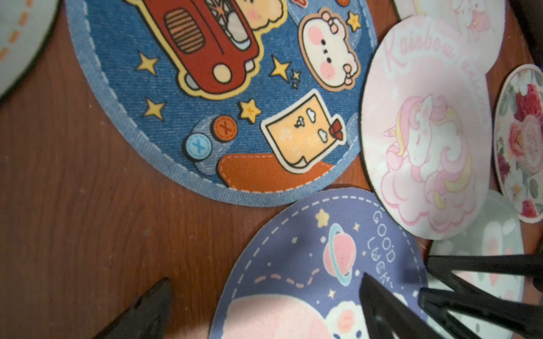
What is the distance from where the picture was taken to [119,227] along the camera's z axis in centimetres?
8.8

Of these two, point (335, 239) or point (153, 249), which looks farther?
point (335, 239)

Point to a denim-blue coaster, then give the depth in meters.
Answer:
(235, 88), 0.105 meters

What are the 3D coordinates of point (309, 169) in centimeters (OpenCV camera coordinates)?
(2.7, -0.2, 12.2)

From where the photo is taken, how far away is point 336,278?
0.430 feet

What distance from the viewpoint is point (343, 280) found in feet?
0.437

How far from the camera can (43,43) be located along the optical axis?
78mm

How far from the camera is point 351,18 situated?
0.134 metres

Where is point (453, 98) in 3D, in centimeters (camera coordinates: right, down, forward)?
(17.4, -6.6, 17.8)

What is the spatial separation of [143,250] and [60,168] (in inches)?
1.87

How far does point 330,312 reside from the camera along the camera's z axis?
0.424 feet

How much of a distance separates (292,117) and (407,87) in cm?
11.1

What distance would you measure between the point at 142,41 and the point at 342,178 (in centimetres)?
13.4

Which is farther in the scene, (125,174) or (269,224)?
(269,224)

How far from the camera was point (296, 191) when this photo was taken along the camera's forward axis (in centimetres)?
11.9

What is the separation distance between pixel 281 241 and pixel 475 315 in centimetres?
13.8

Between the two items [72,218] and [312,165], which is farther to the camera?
[312,165]

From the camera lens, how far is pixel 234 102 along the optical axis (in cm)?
10.5
